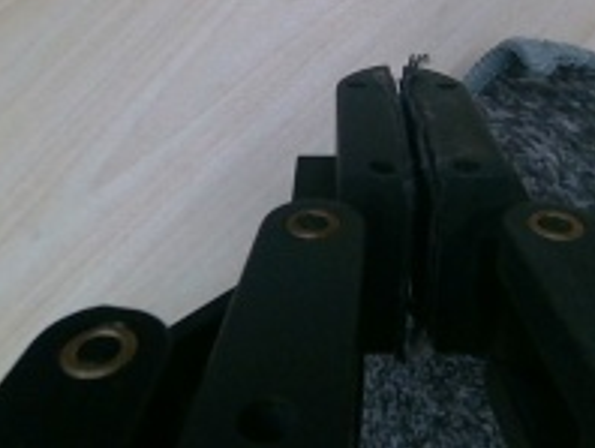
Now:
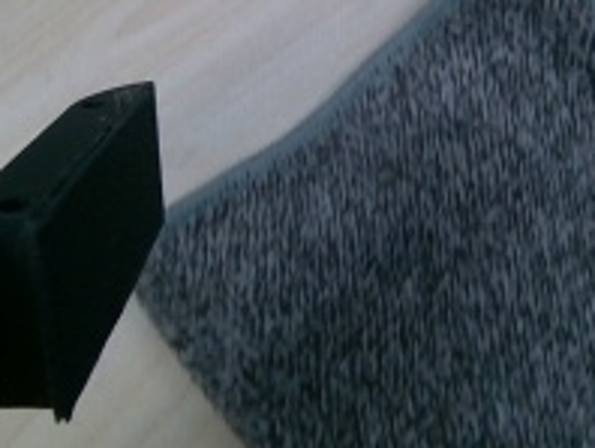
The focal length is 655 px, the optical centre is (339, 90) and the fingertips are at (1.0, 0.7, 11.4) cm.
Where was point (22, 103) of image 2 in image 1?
[15, 264]
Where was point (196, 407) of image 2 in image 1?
out of view
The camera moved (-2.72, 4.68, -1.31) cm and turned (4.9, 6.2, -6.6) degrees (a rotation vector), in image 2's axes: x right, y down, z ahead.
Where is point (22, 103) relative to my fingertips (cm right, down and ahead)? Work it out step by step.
In image 1: (15, 264)
Lens distortion: small
Without the rotation = (15, 264) rotated by (-4.9, -6.2, 6.6) degrees = (-112, 292)
Shift in y = 292 - 103 = 189 px
Pixels from centre = 292 - 90 = 202 px
Depth = (focal length · move down - pixels from centre · move ahead) / shift = (655 · 4.68 - 202 · (-1.31)) / 189 = (3065.4 - (-264.62)) / 189 = 3330.02 / 189 = 17.6 cm
Right of the camera = (x - centre x) · depth / focal length = (22 - 339) · 17.6 / 655 = -8.5 cm
Down from the camera = (y - centre y) · depth / focal length = (103 - 90) · 17.6 / 655 = 0.3 cm
Offset = (right, down, depth) - fingertips = (-8.5, 0.3, 17.6) - (1.0, 0.7, 11.4) = (-9.5, -0.4, 6.2) cm
Would the fingertips close on that exact spot? no
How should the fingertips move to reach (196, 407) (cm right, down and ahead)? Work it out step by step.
In image 1: out of view, so can't triangulate
Estimated depth ≈ 14.8 cm
Right of the camera = (x - centre x) · depth / focal length = (196 - 339) · 14.8 / 655 = -3.2 cm
Down from the camera = (y - centre y) · depth / focal length = (407 - 90) · 14.8 / 655 = 7.2 cm
Offset = (right, down, depth) - fingertips = (-3.2, 7.2, 14.8) - (1.0, 0.7, 11.4) = (-4.2, 6.5, 3.4) cm
Would the fingertips close on that exact spot? no
